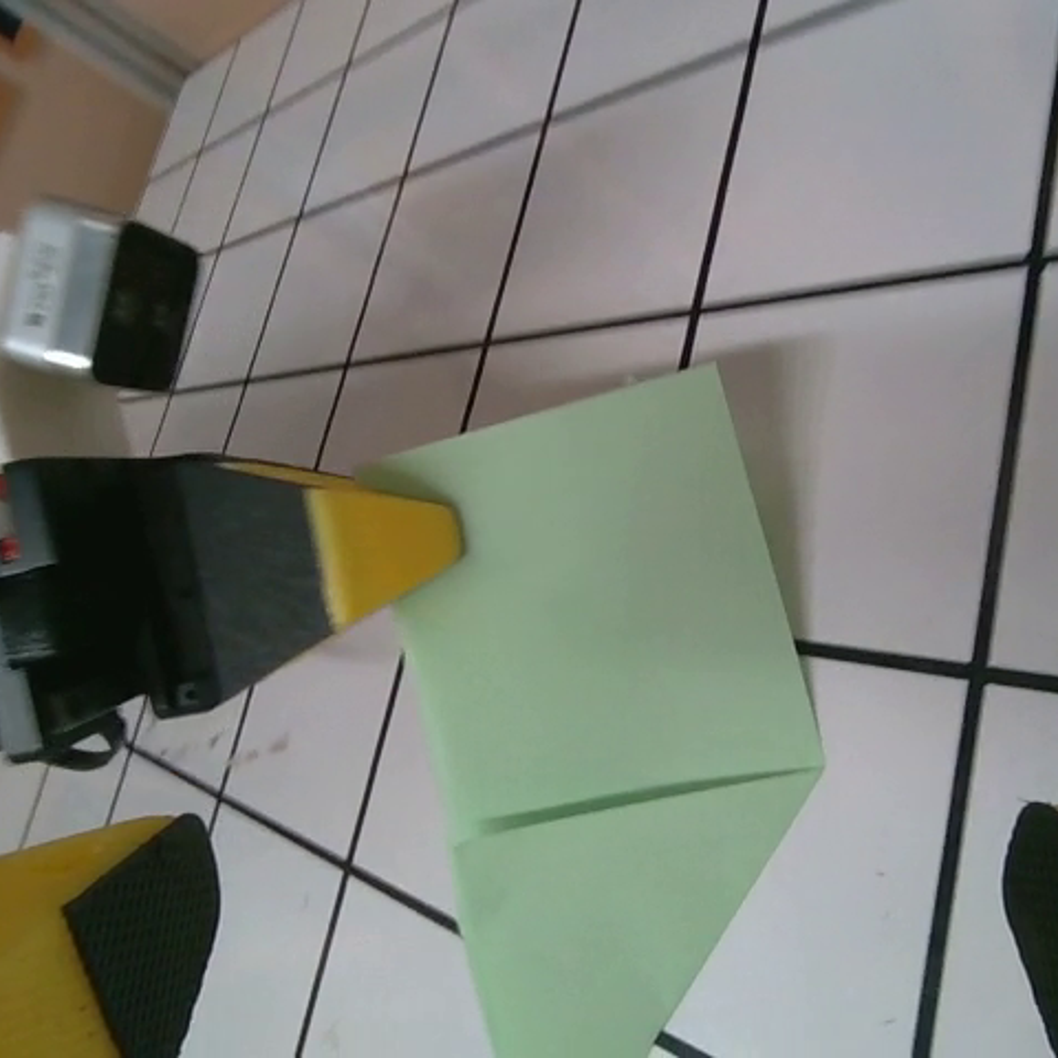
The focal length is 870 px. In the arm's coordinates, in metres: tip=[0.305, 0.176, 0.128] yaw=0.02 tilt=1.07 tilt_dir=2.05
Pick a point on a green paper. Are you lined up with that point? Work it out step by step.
Green paper: pixel (605, 662)
Going straight down, the gripper lands at: (982, 893)
Offset right in the image ≈ -0.076 m
Offset up in the image ≈ 0.059 m
Image right, in the arm's axes = (cos(yaw), sin(yaw)) = (cos(0.02), sin(0.02)) = (1.000, 0.020)
Image up, in the arm's axes = (-sin(yaw), cos(yaw)) = (-0.020, 1.000)
Move = offset right × image right + offset up × image up = -0.076 × (1.000, 0.020) + 0.059 × (-0.020, 1.000) = (-0.077, 0.057) m
Goal = tip + move = (0.305, 0.176) + (-0.077, 0.057) = (0.228, 0.233) m
Length of the move = √((-0.077)² + 0.057²) = 0.096 m
Lined up (within 0.02 m)? 0.096 ≥ 0.02, so no
